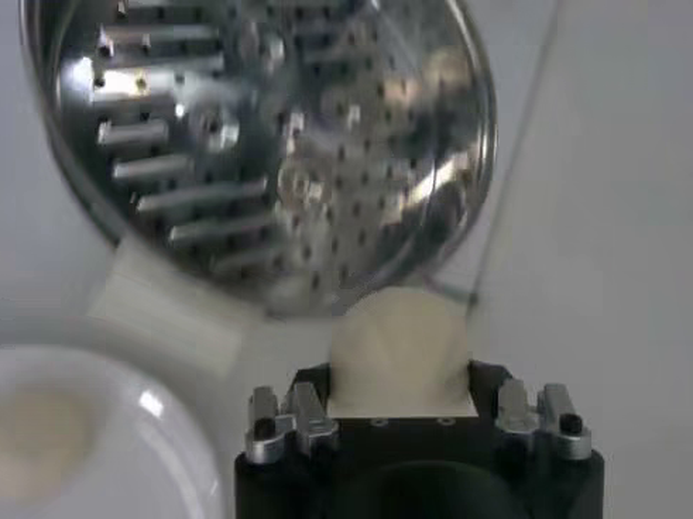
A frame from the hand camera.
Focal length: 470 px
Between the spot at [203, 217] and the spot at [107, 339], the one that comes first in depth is the spot at [203, 217].
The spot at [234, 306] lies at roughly 27.7 cm from the camera.
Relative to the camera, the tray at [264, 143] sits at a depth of 34.0 cm.
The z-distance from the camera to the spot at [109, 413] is 40.1 cm.
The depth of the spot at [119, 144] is 30.2 cm.
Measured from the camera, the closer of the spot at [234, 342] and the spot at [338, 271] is the spot at [234, 342].
